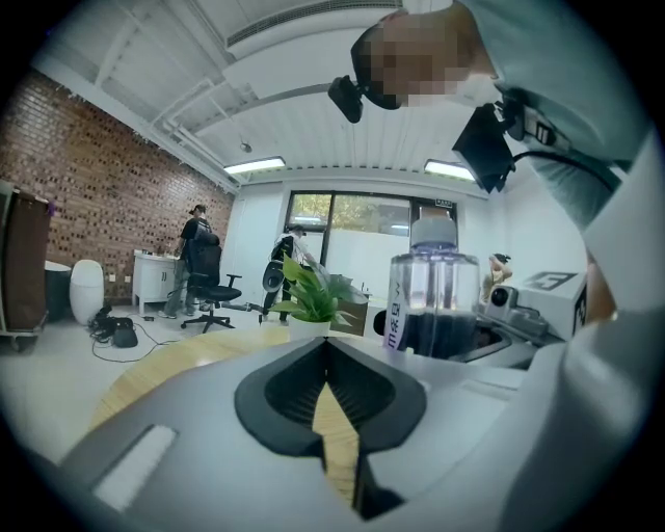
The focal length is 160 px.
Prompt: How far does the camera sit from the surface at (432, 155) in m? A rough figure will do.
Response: Looks like 2.0 m.

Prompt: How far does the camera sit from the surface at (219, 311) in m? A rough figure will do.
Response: Looks like 2.4 m.

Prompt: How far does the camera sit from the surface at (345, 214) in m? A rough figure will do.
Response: Looks like 3.1 m.

